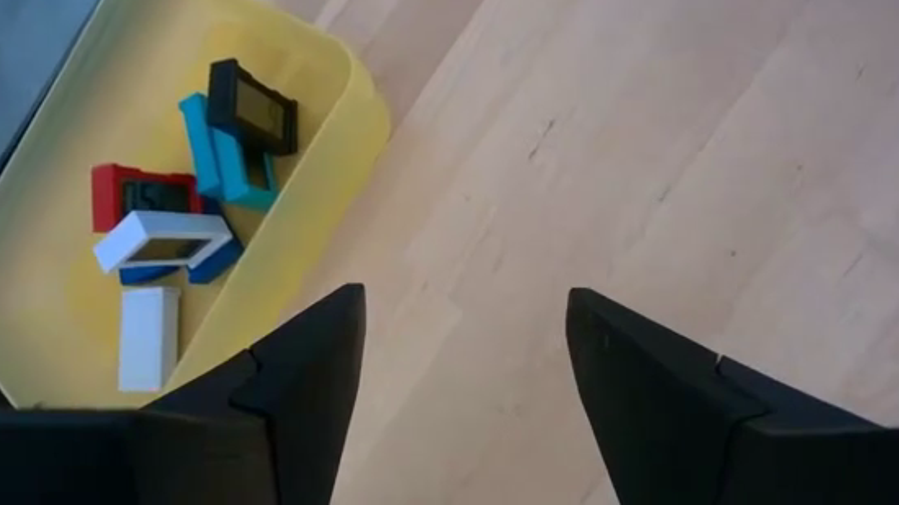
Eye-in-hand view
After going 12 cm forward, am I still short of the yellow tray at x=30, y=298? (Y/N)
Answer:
Y.
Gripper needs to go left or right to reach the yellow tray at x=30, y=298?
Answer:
Should be left.
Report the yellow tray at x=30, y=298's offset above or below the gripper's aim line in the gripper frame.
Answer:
Move the gripper 12.3 cm down.
